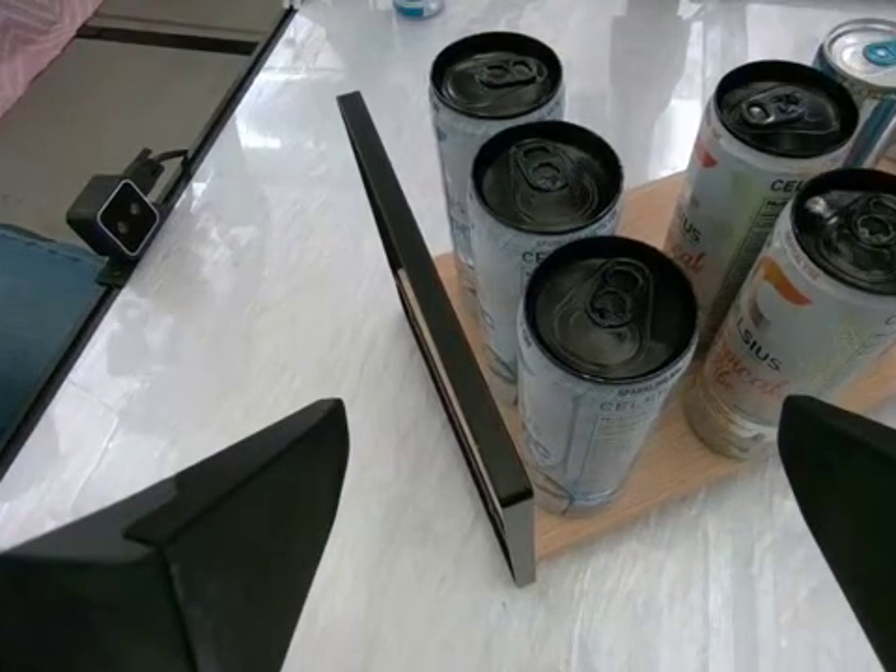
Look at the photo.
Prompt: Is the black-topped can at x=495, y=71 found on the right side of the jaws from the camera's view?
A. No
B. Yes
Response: A.

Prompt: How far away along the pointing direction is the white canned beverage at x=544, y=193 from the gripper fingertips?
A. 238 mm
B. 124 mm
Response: B.

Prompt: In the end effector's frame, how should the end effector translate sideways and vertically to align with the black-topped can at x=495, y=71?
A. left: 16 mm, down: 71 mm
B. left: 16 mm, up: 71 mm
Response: B.

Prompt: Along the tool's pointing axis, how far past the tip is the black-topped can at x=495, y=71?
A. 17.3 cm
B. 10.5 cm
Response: A.

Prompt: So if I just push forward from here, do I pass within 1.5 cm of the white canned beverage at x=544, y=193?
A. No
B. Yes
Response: A.

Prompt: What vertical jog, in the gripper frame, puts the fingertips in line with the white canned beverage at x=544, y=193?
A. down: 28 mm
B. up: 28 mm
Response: B.

